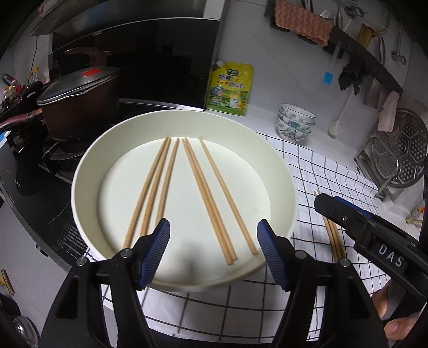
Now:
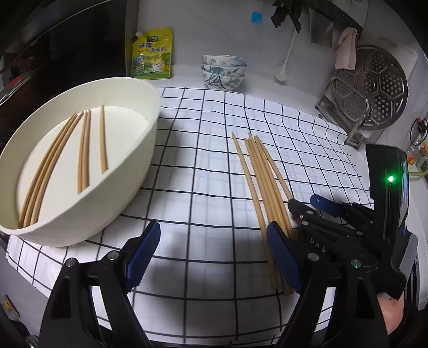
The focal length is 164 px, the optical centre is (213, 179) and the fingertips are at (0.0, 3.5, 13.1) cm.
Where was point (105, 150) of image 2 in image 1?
[229, 195]
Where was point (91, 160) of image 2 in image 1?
[217, 202]
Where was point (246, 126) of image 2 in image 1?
[315, 182]
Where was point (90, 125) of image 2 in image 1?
[197, 159]
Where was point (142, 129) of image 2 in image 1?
[259, 184]
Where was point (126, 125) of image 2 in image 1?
[238, 171]
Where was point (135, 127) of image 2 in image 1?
[247, 176]
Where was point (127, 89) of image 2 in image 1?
[235, 133]
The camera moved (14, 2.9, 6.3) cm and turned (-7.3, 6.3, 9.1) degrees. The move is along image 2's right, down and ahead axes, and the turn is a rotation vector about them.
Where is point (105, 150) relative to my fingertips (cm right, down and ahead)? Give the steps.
In image 1: (229, 195)
Lens distortion: too large to triangulate
Depth by eye ≈ 17.9 cm
Right of the camera ≈ -14.3 cm
Down from the camera ≈ -3.8 cm
From the fingertips = (right, down, depth) − fingertips = (-14.3, -3.8, 17.9) − (0.0, 3.5, 13.1) = (-14.3, -7.3, 4.8) cm
Is that point where the fingertips would close? no
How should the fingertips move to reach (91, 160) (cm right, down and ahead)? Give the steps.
In image 1: (217, 202)
Lens distortion: too large to triangulate
Depth by eye ≈ 16.7 cm
Right of the camera ≈ -15.8 cm
Down from the camera ≈ -2.4 cm
From the fingertips = (right, down, depth) − fingertips = (-15.8, -2.4, 16.7) − (0.0, 3.5, 13.1) = (-15.8, -5.9, 3.6) cm
Is that point where the fingertips would close? no
